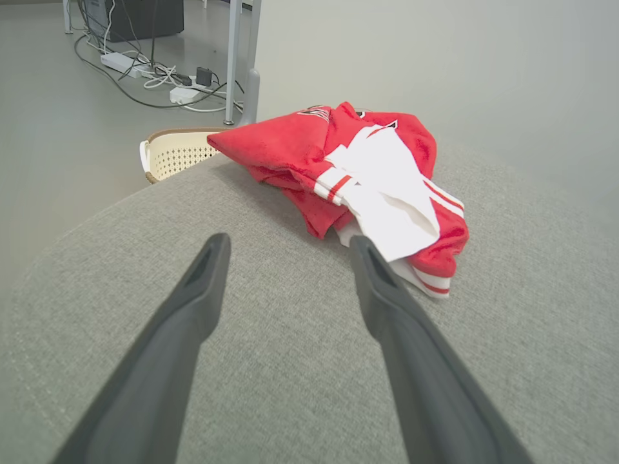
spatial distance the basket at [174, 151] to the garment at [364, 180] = 27.5 inches
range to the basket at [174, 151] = 30.4 inches
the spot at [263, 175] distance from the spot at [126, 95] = 51.6 inches
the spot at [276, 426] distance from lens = 5.6 inches
